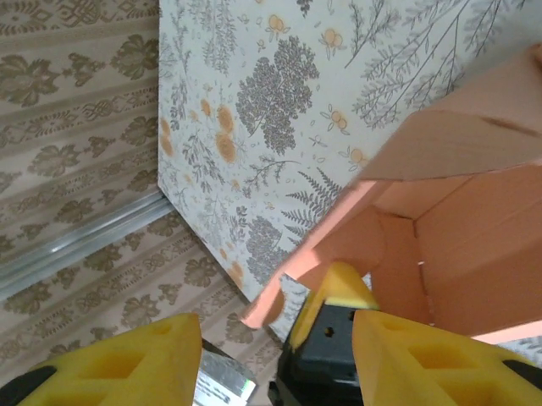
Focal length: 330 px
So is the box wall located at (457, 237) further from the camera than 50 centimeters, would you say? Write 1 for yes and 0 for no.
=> 0
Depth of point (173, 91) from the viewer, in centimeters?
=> 45.8 centimeters
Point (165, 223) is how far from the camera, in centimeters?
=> 73.3 centimeters
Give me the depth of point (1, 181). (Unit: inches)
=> 17.6 inches
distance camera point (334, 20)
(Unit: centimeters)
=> 23.8 centimeters
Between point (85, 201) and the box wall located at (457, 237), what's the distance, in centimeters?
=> 60.0 centimeters
